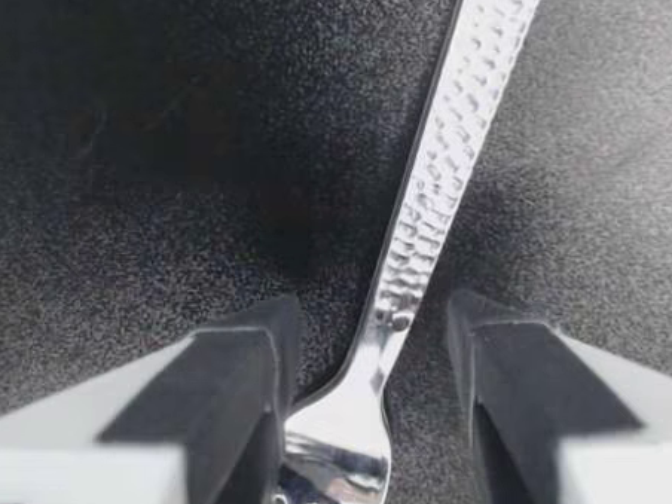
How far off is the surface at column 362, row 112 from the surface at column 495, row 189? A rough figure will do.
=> About 3 centimeters
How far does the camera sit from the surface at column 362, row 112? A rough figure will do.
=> About 16 centimeters
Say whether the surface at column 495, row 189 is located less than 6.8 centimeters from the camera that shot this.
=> No
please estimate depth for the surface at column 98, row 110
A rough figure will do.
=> About 16 centimeters
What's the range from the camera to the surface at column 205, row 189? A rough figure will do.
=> About 16 centimeters
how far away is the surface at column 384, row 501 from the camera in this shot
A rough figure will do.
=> About 18 centimeters
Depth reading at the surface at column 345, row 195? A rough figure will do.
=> About 16 centimeters
